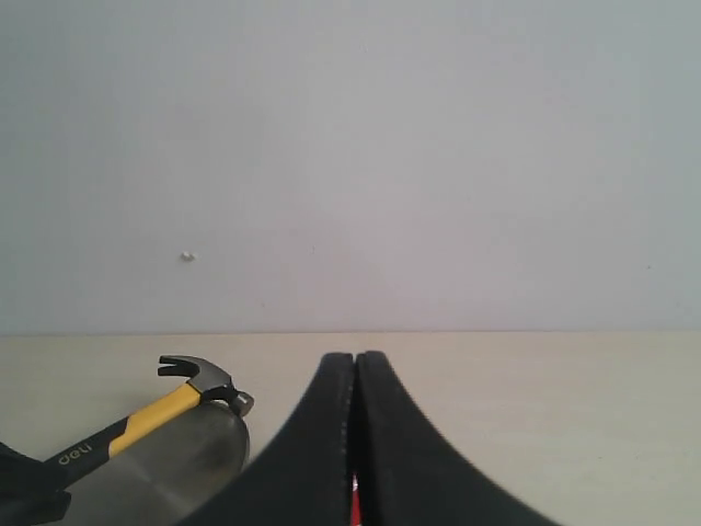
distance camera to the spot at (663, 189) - 53.6 cm.
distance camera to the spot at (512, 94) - 53.1 cm.
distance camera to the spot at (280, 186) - 64.7 cm.
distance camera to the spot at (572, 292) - 61.0 cm.
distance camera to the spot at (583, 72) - 50.6 cm.
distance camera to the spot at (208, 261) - 72.9 cm.
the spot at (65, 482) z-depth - 40.6 cm.
